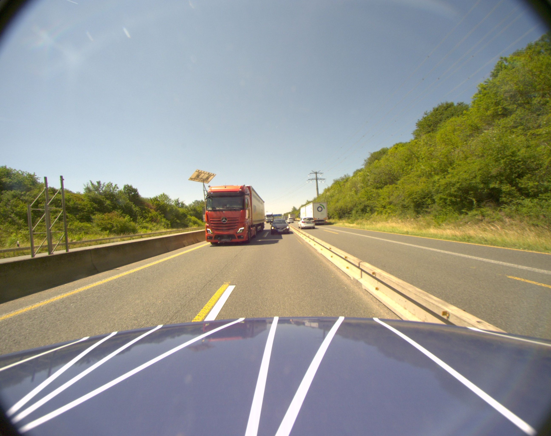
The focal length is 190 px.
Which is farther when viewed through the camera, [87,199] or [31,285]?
[87,199]

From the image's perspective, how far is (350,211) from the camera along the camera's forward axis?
117 feet

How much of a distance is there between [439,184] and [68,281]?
21.5 m

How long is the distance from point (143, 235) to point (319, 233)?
31803 mm

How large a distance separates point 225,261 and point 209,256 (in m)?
1.55

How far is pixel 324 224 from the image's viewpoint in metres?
34.8

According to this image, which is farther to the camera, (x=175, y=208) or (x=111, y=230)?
(x=175, y=208)

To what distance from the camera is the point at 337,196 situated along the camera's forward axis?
48421mm

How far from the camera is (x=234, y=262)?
24.9 ft

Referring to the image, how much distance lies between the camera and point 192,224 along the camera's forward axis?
6059cm

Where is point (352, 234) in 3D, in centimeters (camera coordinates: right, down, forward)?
(651, 121, 1659)

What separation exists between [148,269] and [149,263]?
3.53 ft

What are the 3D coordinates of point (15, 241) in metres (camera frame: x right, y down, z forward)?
(-26.68, 2.19, 19.74)

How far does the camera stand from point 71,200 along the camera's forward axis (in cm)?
3093

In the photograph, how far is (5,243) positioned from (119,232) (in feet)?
44.7

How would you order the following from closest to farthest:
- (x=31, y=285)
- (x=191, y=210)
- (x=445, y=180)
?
(x=31, y=285) → (x=445, y=180) → (x=191, y=210)

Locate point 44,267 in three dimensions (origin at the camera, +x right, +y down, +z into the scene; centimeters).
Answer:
(-601, 122, 501)

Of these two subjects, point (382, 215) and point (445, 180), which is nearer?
point (445, 180)

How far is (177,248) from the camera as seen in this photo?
11.4 m

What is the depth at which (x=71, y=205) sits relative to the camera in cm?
3047

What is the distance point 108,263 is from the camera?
6.88 metres

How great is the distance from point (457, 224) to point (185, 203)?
69.9 m

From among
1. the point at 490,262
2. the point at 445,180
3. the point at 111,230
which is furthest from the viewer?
the point at 111,230
